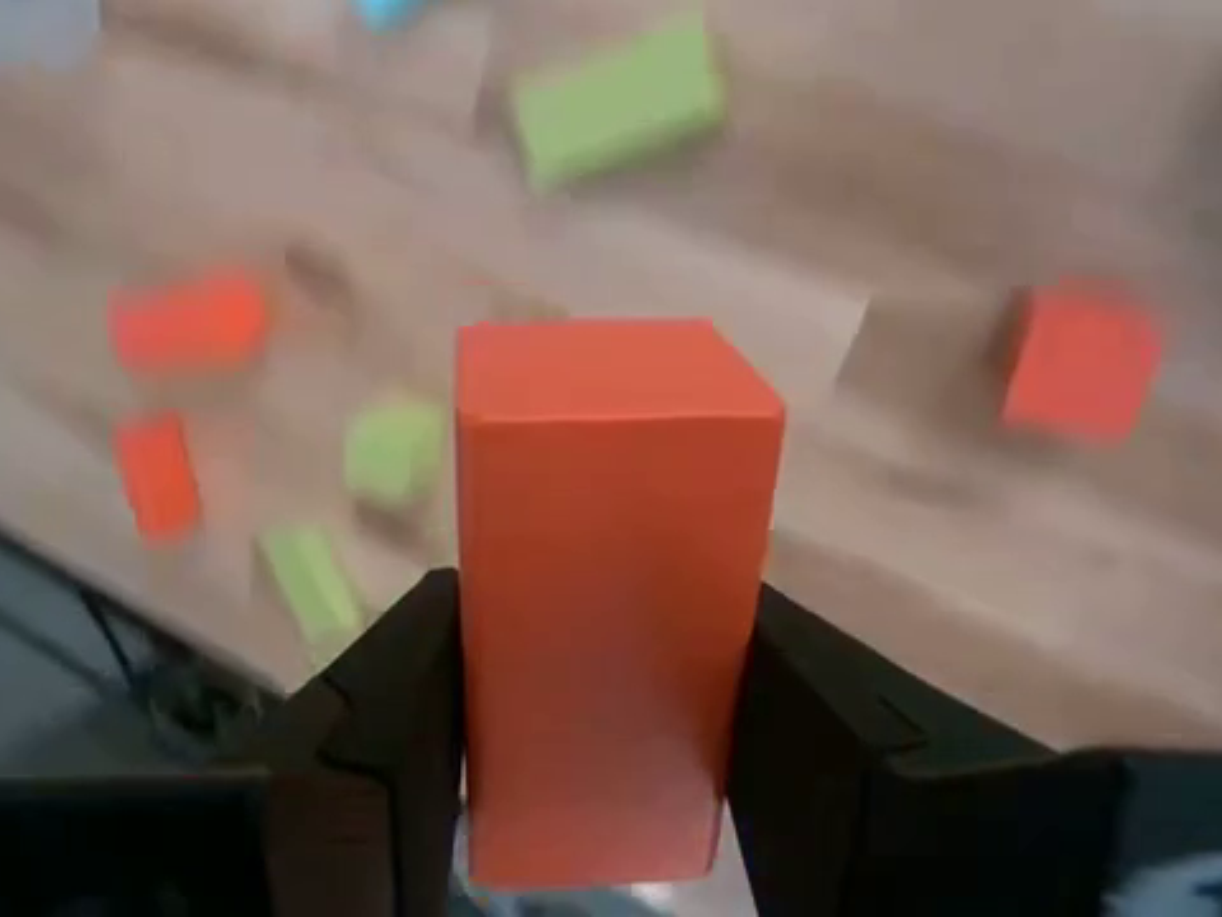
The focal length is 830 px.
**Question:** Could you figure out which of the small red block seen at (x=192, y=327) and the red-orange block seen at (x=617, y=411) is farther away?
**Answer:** The small red block, by depth.

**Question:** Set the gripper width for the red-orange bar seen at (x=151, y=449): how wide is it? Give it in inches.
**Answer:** Probably around 1.3 inches.

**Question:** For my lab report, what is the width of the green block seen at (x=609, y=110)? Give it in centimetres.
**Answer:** That'd be about 3.2 centimetres.

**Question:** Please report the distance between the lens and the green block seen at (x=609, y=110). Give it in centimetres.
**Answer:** The green block seen at (x=609, y=110) sits about 25.1 centimetres away.

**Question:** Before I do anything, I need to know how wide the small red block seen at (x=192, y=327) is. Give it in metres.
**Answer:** It measures about 0.035 metres.

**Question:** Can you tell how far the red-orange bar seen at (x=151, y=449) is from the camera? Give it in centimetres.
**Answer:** Approximately 39.9 centimetres.

